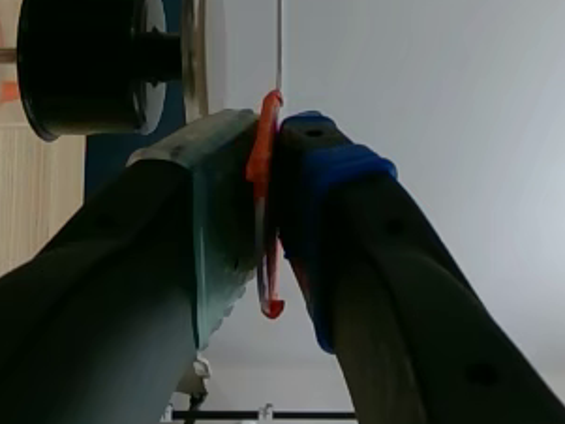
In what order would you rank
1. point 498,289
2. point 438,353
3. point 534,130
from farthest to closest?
point 498,289, point 534,130, point 438,353

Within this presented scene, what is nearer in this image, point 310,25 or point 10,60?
point 10,60

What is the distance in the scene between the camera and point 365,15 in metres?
1.325

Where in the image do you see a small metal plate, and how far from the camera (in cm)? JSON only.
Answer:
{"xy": [201, 38], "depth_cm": 15.5}

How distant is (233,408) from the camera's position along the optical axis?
2695 millimetres

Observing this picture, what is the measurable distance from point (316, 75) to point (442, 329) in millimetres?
1417

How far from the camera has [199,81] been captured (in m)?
0.158

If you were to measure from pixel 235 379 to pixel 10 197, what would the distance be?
7.821 feet

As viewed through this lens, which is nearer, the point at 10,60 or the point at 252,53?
the point at 10,60

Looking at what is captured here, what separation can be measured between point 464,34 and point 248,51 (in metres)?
0.419

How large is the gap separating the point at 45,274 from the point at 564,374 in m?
2.888

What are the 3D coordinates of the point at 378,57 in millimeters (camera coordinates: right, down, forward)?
(187, -303, 1407)

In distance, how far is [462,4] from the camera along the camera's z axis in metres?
1.290

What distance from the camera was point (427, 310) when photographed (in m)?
0.077

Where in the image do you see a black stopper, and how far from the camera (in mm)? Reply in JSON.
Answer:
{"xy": [94, 57], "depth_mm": 162}

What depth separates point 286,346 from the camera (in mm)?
2564

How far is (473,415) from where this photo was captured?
0.209 ft

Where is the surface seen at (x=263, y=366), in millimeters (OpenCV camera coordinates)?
(-62, 544, 2716)

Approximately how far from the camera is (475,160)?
5.446ft
